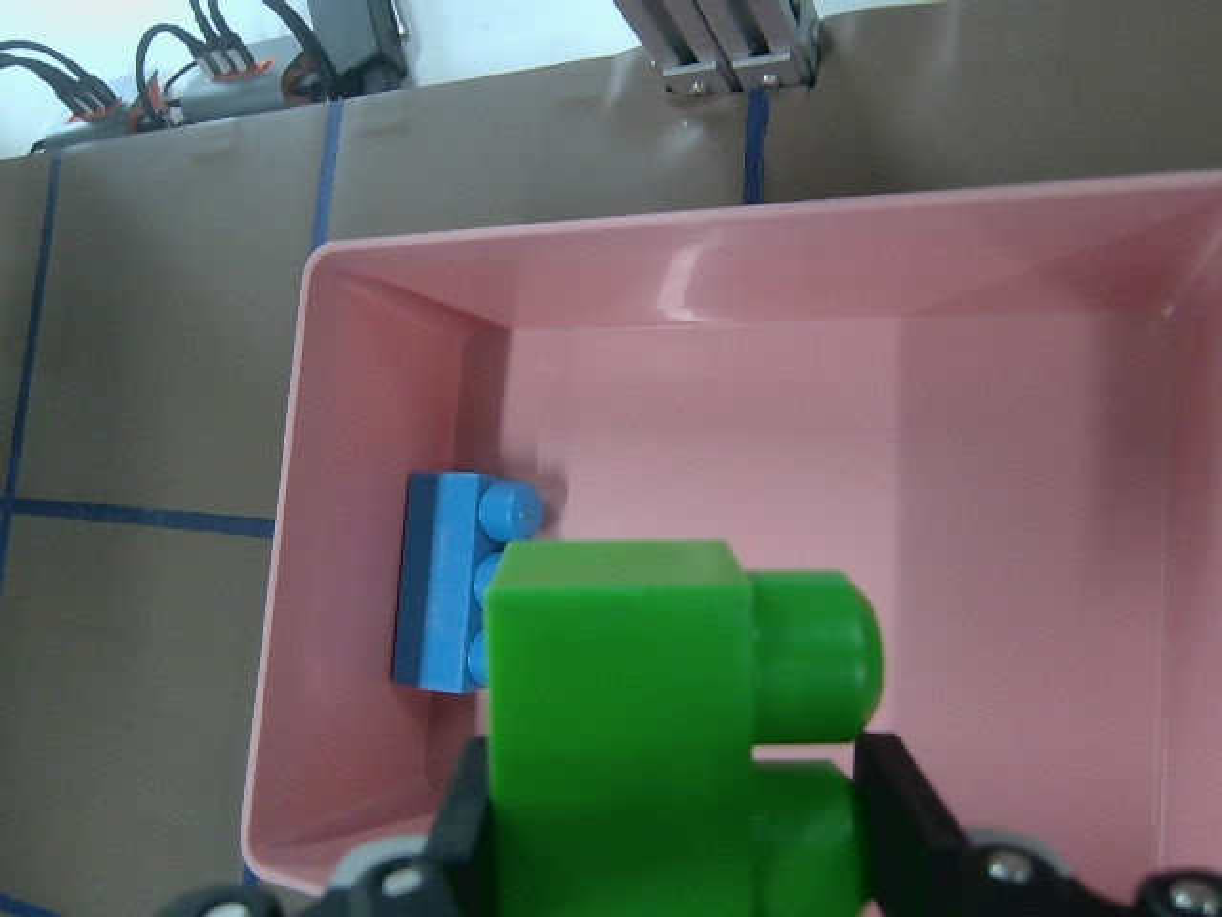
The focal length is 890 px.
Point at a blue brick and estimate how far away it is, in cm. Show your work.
Pixel: (461, 520)
Edges: (459, 693), (477, 474)
Span in pixels = √((477 − 459)² + (693 − 474)²) = 220 px
Real span ≈ 9.4 cm
Depth = focal length × real span ÷ span in pixels = 890 × 9.4 ÷ 220 = 38.0 cm
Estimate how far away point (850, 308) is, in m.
0.352
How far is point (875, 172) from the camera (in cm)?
37.0
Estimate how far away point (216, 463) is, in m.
0.506
